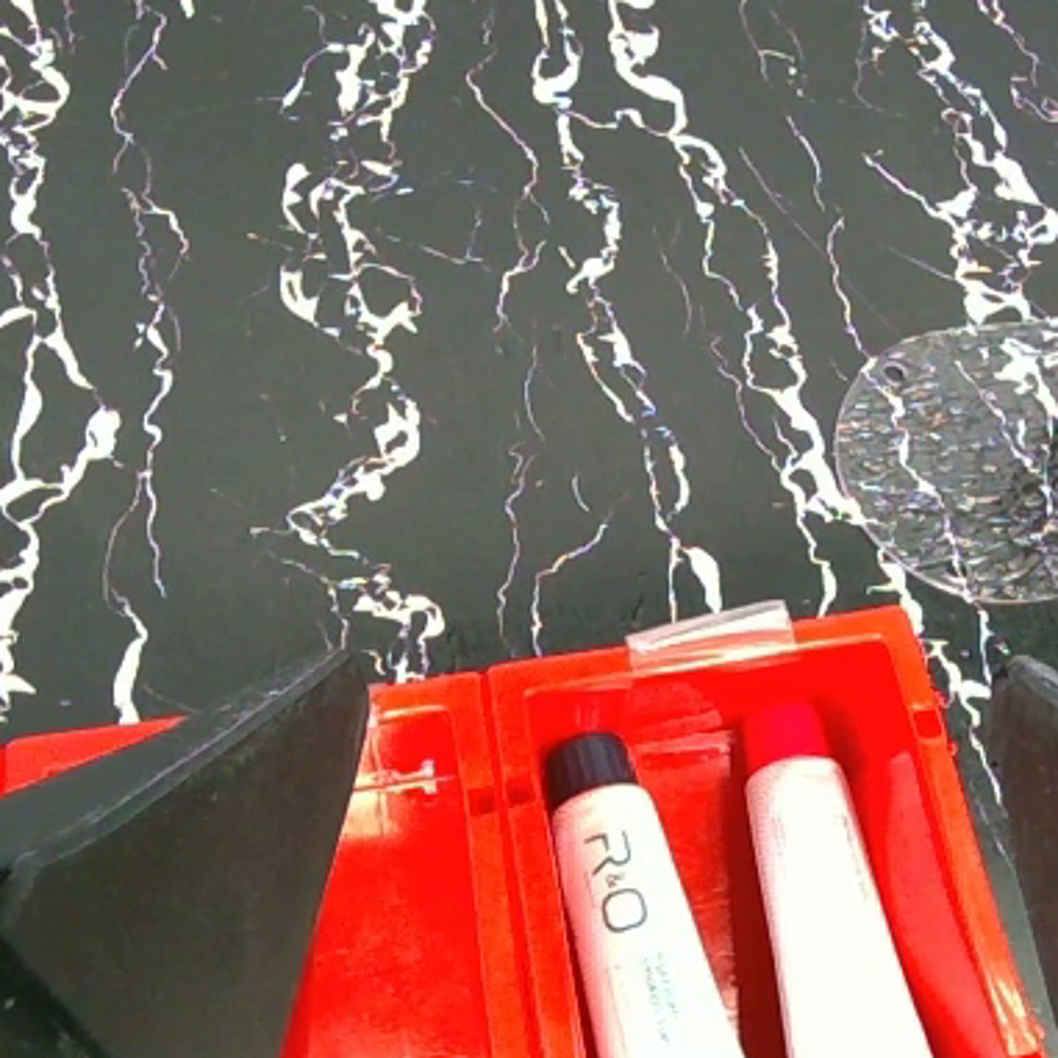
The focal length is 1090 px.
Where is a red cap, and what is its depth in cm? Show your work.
Pixel: (781, 728)
Edges: (746, 743), (819, 725)
Span in pixels = √((819 - 746)² + (743 - 725)²) = 75 px
Actual span ≈ 2.4 cm
Depth = focal length · actual span / span in pixels = 1090 · 2.4 / 75 = 34.9 cm
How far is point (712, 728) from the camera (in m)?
0.35
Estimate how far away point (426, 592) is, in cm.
37.8
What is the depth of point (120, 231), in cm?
42.5
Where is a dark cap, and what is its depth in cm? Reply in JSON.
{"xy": [590, 762], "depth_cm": 32.8}
